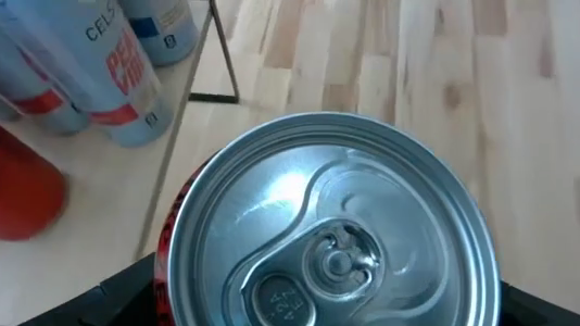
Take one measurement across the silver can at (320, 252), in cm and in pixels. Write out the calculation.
True size ≈ 6.3 cm
Opposite edges: (158, 252), (493, 252)
Apparent size = 493 − 158 = 335 px
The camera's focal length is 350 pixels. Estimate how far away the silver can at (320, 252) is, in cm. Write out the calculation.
Depth = focal length × true size / apparent size = 350 × 6.3 / 335 = 6.6 cm
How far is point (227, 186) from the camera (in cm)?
7.2
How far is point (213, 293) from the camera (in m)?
0.065
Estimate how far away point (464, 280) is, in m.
0.066
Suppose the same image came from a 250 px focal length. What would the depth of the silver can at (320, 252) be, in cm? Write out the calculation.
Depth = focal length × true size / apparent size = 250 × 6.3 / 335 = 4.7 cm
